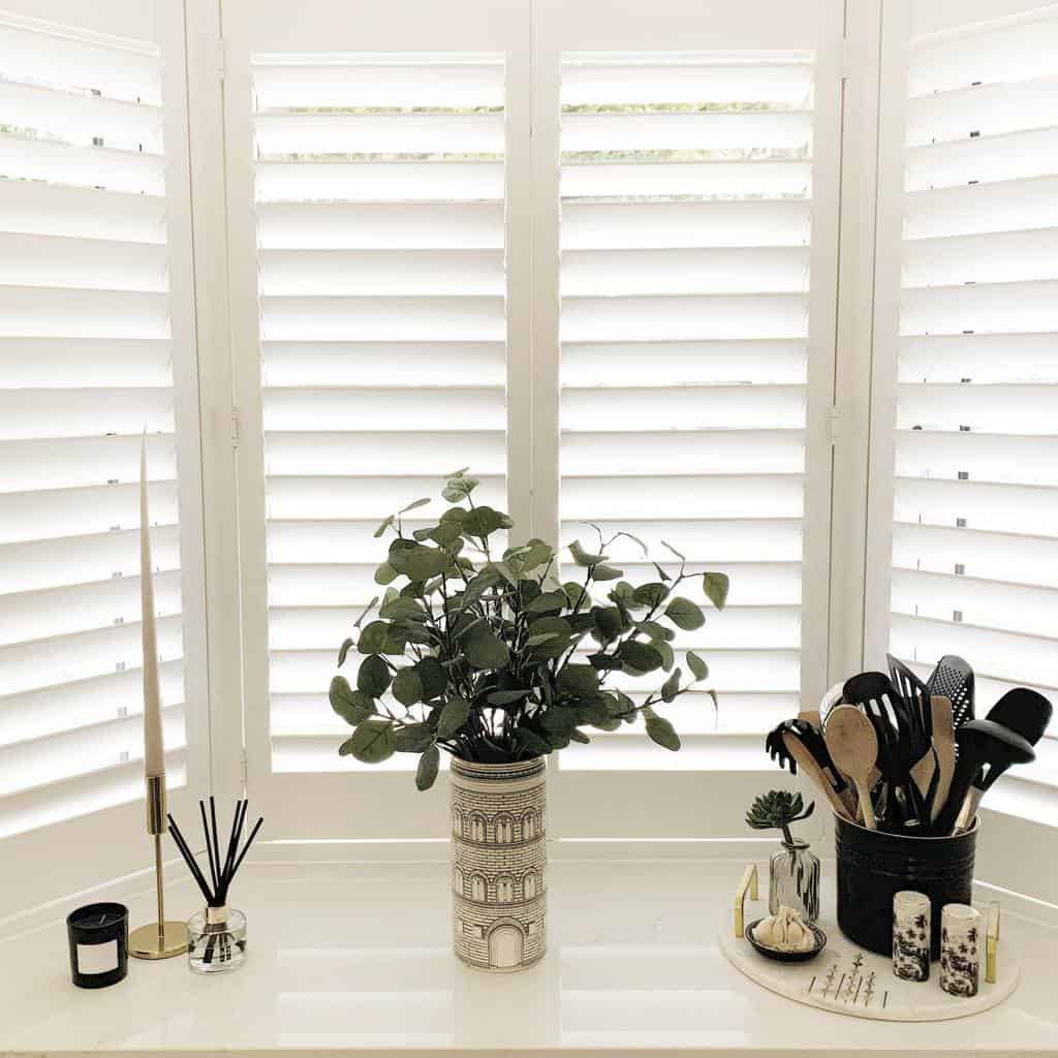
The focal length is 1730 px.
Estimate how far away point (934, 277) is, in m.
2.16
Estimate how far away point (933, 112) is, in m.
2.13
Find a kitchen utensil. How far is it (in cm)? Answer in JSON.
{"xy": [894, 744], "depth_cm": 198.4}
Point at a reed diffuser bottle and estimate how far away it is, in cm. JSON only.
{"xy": [216, 915], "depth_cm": 203.0}
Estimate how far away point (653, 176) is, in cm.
219.6
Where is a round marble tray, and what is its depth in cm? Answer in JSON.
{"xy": [861, 978], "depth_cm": 196.2}
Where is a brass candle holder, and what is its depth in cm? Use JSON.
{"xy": [159, 930], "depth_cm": 206.6}
